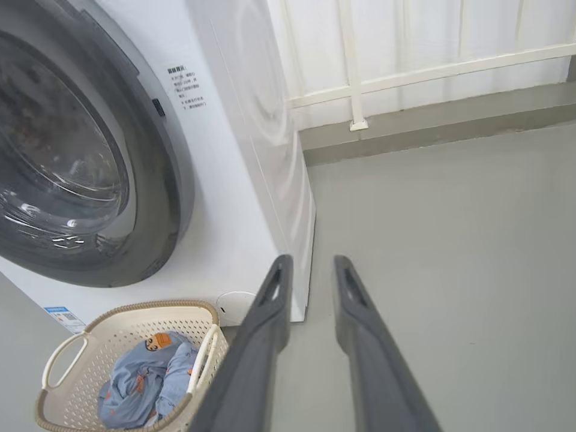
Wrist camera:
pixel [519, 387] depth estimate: 15.8 inches.
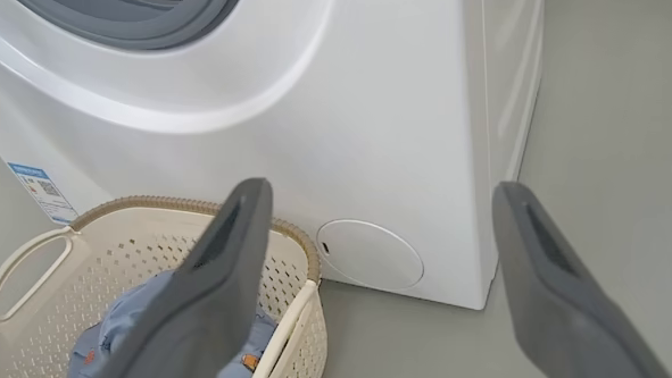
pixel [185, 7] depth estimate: 16.4 inches.
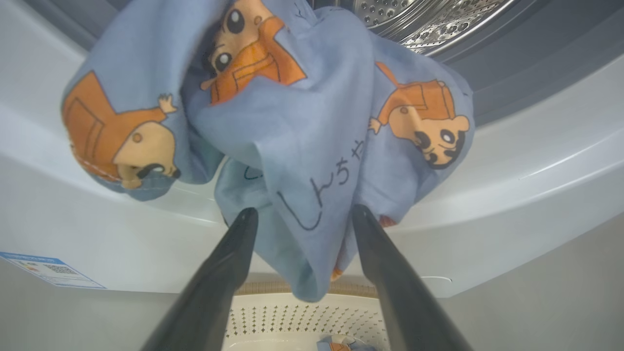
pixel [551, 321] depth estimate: 16.3 inches.
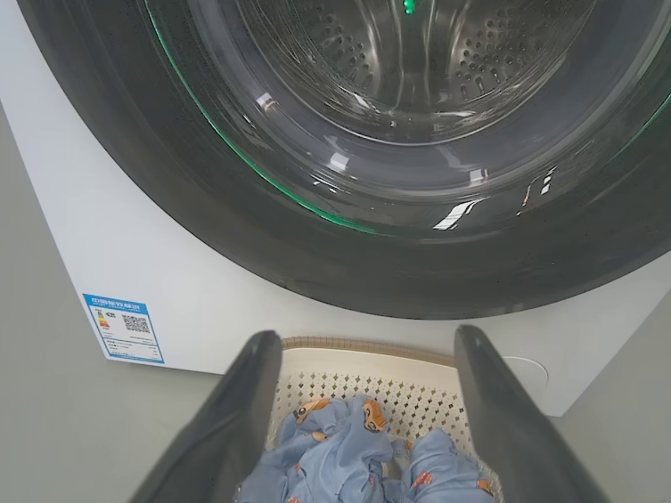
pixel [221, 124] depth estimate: 12.8 inches.
